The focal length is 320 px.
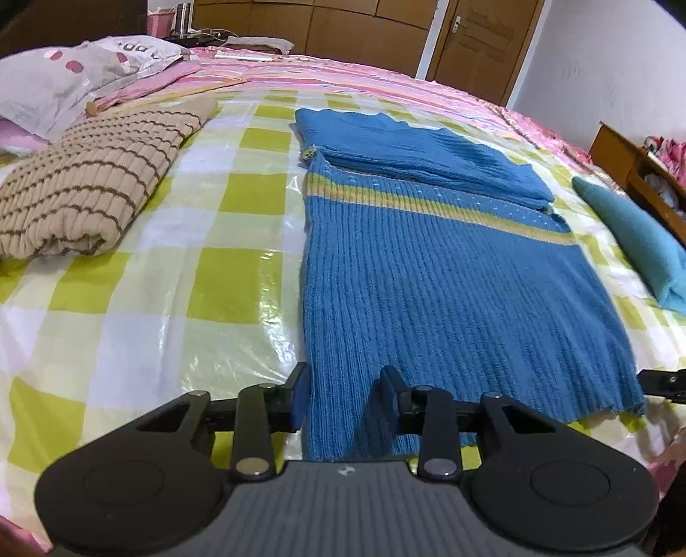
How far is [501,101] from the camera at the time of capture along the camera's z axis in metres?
2.52

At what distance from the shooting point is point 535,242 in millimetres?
304

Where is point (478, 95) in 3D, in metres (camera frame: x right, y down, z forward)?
(1.304, -1.982, 2.488)

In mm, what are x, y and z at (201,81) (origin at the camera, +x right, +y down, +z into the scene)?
(-355, -532, 596)

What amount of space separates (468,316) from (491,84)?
3314 millimetres

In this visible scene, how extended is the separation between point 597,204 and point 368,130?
1.539 feet

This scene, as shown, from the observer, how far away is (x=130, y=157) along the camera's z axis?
209 mm

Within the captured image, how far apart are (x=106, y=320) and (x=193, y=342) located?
0.204 ft

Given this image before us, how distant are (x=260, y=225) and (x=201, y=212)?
0.179ft

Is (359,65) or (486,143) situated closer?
(486,143)

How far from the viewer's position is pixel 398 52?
1.80 meters

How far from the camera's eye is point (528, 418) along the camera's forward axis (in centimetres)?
7.6

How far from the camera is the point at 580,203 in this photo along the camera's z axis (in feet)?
1.52

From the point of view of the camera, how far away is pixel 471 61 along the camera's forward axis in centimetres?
220.3

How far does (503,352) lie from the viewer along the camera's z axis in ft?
0.64

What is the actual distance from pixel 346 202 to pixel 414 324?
0.442ft

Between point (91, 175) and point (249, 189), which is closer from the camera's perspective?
point (91, 175)

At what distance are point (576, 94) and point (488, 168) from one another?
8.715 ft

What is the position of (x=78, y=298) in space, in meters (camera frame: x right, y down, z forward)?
(-0.176, 0.001, 0.156)

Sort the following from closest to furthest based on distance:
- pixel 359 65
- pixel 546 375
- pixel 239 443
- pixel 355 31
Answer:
pixel 239 443
pixel 546 375
pixel 359 65
pixel 355 31

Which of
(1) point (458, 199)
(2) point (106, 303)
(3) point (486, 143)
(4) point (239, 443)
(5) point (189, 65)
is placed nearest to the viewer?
(4) point (239, 443)

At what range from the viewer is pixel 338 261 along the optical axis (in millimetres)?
215

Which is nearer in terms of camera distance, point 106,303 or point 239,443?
point 239,443
